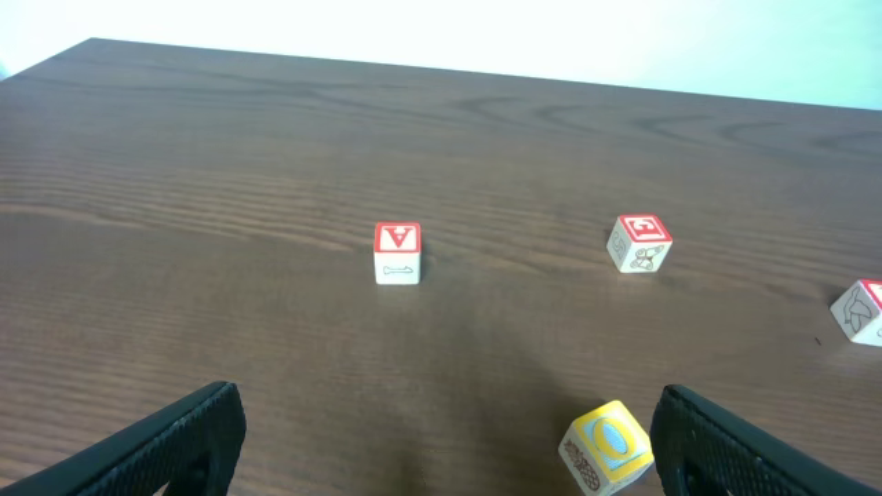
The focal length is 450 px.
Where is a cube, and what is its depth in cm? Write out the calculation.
Location: (396, 236)
Edge pixels: (398, 222), (398, 284)
Span in pixels = 284 - 222 = 62 px
Real span ~ 4.2 cm
Depth = focal length * real span / span in pixels = 450 * 4.2 / 62 = 30.5 cm
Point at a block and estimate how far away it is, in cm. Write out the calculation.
Location: (604, 448)
Edge pixels: (571, 470), (641, 428)
Span in pixels = sqrt((641 - 571)**2 + (470 - 428)**2) = 82 px
Real span ~ 3.9 cm
Depth = focal length * real span / span in pixels = 450 * 3.9 / 82 = 21.4 cm
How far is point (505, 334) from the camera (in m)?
0.282
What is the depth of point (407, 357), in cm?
26.6
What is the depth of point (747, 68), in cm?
56.0
